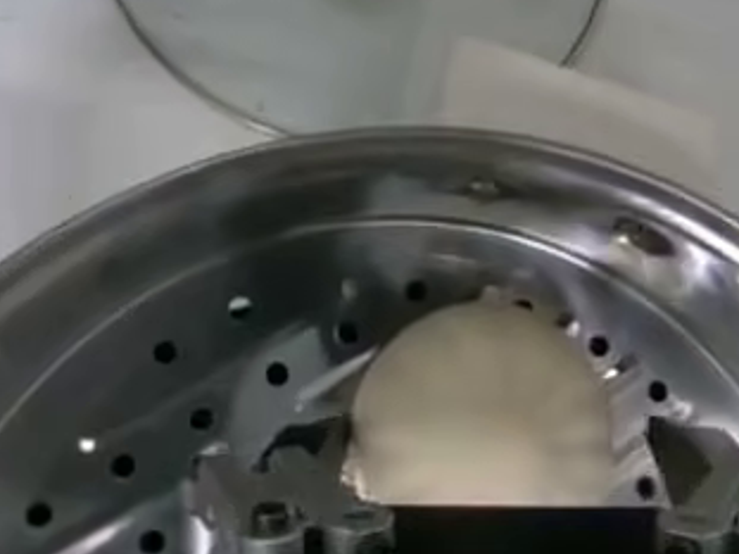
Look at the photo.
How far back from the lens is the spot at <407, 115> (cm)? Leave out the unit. 39.9
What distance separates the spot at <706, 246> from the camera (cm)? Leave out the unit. 22.1
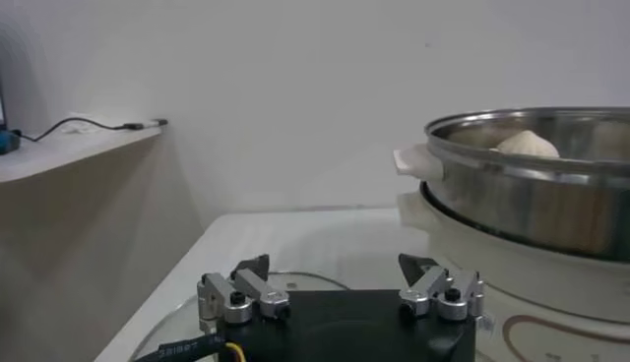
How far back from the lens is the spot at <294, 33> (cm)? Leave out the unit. 61.2
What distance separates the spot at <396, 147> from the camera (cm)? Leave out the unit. 66.6
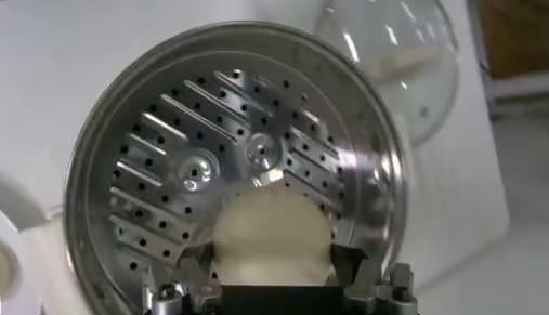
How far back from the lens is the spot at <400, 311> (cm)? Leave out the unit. 14.6
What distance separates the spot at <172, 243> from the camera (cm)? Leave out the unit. 32.7
